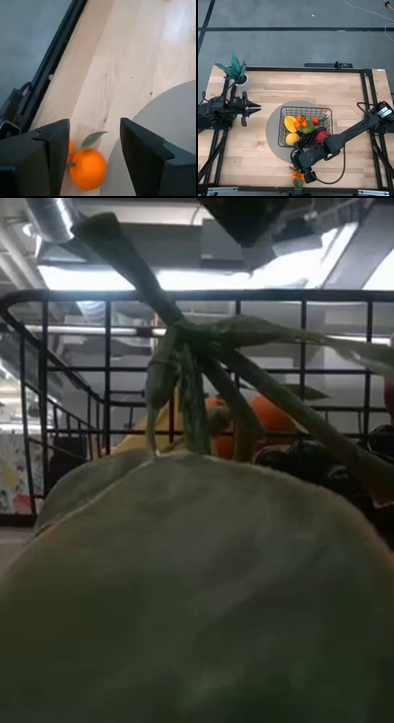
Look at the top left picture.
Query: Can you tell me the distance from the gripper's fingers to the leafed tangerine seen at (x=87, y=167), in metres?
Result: 0.087 metres
